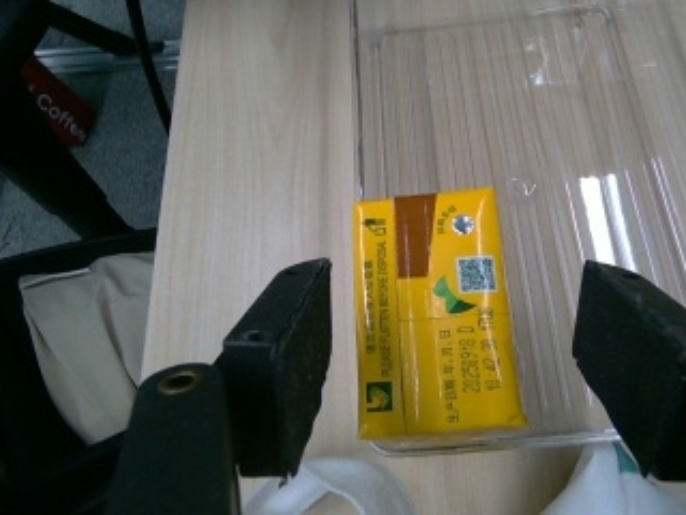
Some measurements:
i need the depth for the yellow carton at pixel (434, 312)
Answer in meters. 0.117
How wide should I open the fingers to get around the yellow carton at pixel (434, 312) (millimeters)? 37
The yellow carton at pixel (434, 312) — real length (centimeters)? 6.1
